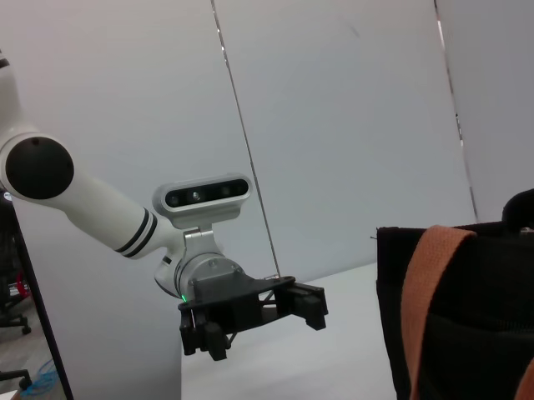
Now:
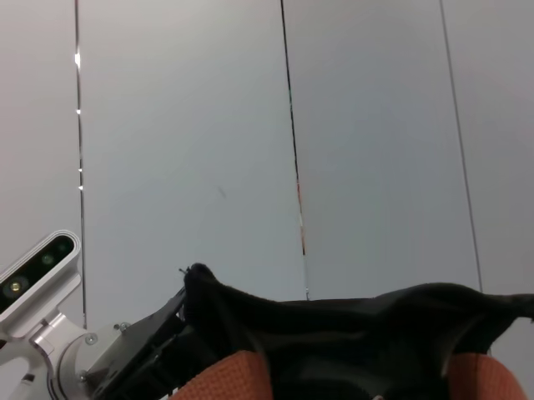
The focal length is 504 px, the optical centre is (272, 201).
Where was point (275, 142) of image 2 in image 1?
out of view
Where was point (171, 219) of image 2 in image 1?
[312, 69]
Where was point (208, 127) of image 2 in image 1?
out of view
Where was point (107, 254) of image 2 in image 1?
[261, 114]
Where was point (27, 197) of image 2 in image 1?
[184, 73]
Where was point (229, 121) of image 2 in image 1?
out of view
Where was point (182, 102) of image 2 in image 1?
out of view
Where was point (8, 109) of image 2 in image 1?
out of view
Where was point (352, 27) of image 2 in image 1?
out of view
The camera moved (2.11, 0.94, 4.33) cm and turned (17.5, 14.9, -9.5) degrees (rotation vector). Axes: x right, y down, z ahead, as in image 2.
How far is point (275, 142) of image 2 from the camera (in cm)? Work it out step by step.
Match in image 1: out of view, so can't triangulate
Depth ≈ 93.5 cm
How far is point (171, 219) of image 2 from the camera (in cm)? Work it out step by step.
Match in image 1: (312, 69)
Lens distortion: small
Without the rotation = (312, 69) rotated by (-17.5, -14.9, 9.5) degrees = (188, 223)
Shift in x = 188 − 171 = 17 px
Pixels from centre = 188 − 272 = -84 px
Depth = (focal length × move right − pixels from centre × move ahead) ÷ shift = (504 × 2.11 − (-84) × 4.33) ÷ 17 = (1063.44 − (-363.72)) ÷ 17 = 1427.16 ÷ 17 = 84.0 cm
